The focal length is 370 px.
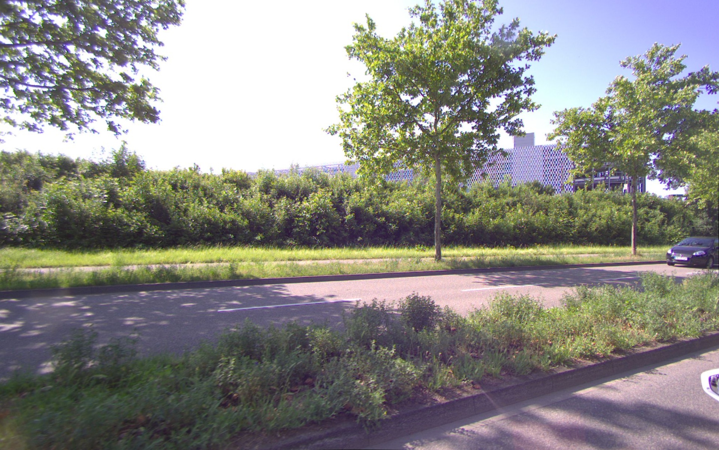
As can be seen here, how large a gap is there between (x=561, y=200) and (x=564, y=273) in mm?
31188

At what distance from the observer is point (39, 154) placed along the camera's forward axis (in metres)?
23.9

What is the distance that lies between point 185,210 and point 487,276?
18.0m

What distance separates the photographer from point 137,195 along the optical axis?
68.6 feet

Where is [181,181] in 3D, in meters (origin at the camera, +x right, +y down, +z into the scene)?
(-12.04, -2.96, 24.54)

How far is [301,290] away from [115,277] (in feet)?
14.8

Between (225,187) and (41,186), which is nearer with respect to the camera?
(41,186)

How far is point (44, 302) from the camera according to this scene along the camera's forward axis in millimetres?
7040

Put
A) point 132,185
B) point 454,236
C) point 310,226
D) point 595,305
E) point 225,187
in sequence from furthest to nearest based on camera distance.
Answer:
point 454,236 > point 225,187 > point 310,226 > point 132,185 > point 595,305

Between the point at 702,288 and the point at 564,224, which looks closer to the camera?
the point at 702,288

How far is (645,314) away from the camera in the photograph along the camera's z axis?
16.1 feet

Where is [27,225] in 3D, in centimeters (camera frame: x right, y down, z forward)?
(-1547, -9, 1706)

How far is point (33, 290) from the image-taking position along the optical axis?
788 centimetres

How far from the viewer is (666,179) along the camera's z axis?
5118 centimetres

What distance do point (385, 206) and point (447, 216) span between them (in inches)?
206

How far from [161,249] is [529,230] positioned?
96.7ft

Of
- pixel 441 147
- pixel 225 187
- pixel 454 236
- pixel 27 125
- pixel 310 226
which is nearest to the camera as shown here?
pixel 27 125

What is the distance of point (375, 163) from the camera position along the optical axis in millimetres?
17404

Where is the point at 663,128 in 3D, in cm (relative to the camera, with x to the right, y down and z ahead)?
(1689, -531, 2066)

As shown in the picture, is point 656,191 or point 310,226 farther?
point 656,191

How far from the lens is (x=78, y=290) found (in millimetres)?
8163

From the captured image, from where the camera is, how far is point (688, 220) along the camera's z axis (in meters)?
50.9

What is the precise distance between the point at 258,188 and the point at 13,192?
13587mm
